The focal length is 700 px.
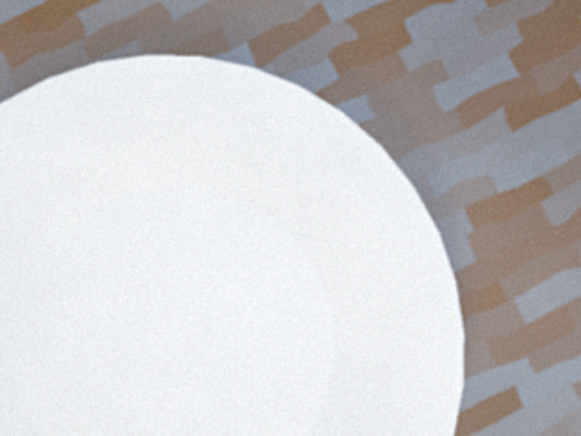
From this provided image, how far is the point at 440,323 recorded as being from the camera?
23.6 cm

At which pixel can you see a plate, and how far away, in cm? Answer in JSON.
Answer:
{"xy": [158, 341], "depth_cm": 25.7}

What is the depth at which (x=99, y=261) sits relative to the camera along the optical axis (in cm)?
26.0

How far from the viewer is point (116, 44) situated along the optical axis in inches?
10.61

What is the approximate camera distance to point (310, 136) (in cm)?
24.5
